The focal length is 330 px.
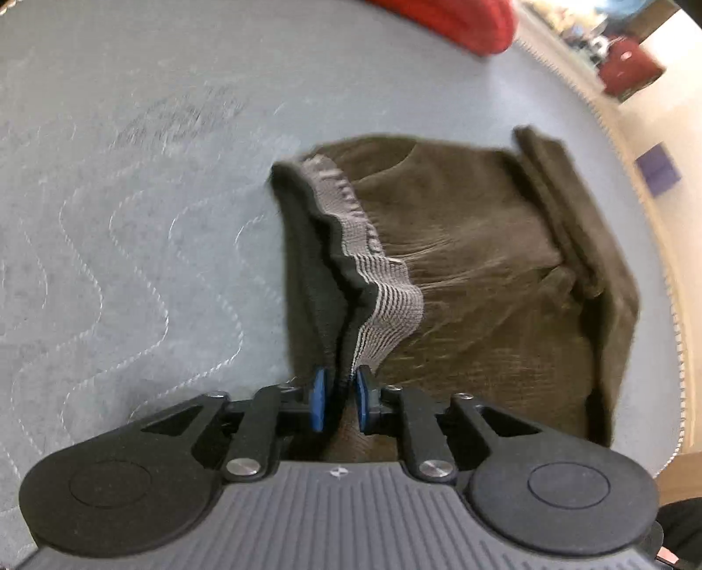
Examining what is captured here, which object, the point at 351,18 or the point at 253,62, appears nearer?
the point at 253,62

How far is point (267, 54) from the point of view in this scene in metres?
0.35

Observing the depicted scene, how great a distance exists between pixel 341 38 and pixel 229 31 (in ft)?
0.61

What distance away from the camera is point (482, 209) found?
0.33 metres

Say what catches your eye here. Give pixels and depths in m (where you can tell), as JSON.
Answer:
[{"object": "grey striped elastic waistband", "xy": [381, 302]}, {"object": "pale blue quilted mattress", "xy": [131, 219], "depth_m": 0.224}]

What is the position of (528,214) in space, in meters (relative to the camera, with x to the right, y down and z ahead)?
(0.231, -0.103, 0.360)

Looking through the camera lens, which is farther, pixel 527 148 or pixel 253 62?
pixel 527 148

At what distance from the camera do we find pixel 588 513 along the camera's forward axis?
0.04 m

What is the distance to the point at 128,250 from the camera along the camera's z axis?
0.22 m

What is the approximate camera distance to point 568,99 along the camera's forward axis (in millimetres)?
888

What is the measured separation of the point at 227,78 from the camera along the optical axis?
1.008 feet

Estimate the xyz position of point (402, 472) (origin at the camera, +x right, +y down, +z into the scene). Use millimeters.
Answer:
(12, 36, 60)

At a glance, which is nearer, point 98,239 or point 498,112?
point 98,239

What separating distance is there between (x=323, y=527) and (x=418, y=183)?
1.010ft

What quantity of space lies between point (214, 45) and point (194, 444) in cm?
47.2

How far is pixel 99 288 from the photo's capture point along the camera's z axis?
0.20 m

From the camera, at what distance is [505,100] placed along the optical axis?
22.29 inches

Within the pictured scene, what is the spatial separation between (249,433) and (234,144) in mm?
288
